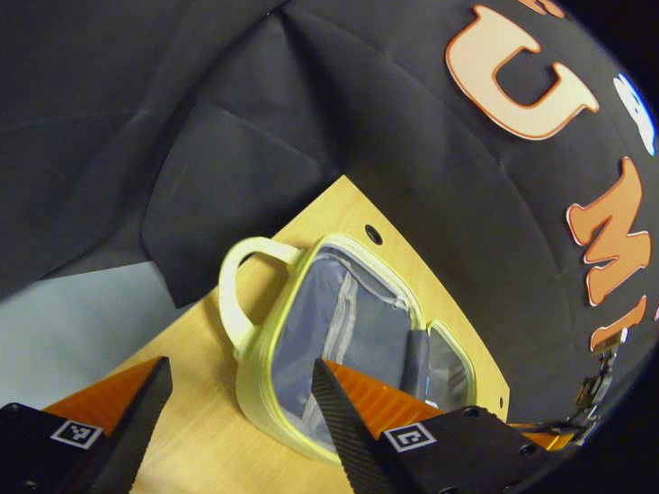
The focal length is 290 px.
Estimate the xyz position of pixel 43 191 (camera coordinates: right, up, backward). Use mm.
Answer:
(-579, 137, -365)

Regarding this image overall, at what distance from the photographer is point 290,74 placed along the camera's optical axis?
57.4cm

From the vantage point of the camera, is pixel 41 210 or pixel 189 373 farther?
pixel 41 210

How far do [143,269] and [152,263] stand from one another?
0.170ft

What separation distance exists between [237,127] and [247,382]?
2.195 feet

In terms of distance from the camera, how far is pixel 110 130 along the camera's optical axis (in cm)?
41.2

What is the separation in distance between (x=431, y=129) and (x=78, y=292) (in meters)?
1.243

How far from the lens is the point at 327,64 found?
1.824ft

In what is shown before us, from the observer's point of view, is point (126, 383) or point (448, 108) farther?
point (448, 108)

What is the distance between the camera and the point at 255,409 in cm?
19.4

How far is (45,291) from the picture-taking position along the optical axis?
628 mm

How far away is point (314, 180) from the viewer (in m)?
0.756

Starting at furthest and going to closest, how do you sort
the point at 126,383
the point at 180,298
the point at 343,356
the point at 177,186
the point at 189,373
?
the point at 180,298 > the point at 177,186 > the point at 343,356 > the point at 189,373 > the point at 126,383

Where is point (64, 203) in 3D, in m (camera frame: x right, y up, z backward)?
(-0.598, 0.119, -0.446)

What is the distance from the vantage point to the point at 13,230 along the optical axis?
344 millimetres

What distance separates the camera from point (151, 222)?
31.14 inches

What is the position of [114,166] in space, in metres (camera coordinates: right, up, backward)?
(-0.483, 0.220, -0.504)

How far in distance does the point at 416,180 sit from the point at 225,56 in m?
0.559

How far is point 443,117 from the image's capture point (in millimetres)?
557

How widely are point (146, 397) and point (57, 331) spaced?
1008 mm

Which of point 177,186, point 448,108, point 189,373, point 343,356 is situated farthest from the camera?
point 177,186

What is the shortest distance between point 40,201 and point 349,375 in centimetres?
68.9

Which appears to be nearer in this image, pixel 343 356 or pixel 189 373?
pixel 189 373
